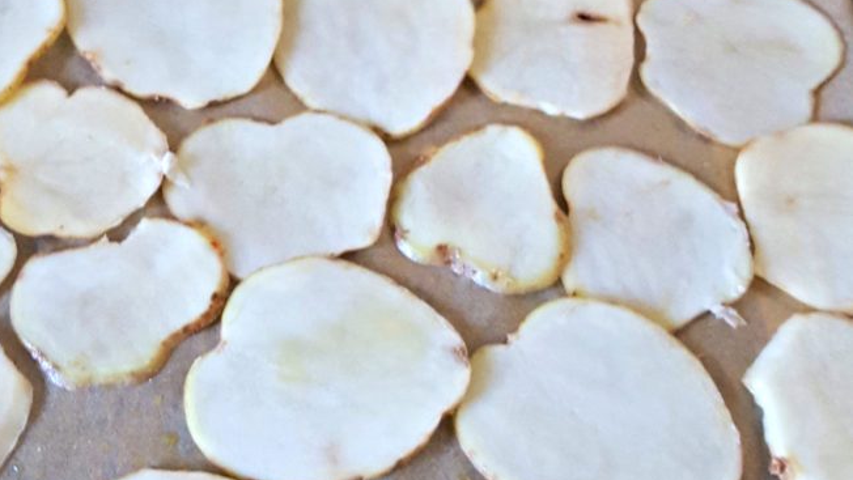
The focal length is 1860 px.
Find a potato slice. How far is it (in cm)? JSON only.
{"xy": [601, 416], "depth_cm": 48.6}
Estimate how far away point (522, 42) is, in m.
0.556
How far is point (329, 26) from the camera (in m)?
0.557
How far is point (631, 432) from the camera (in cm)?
48.4
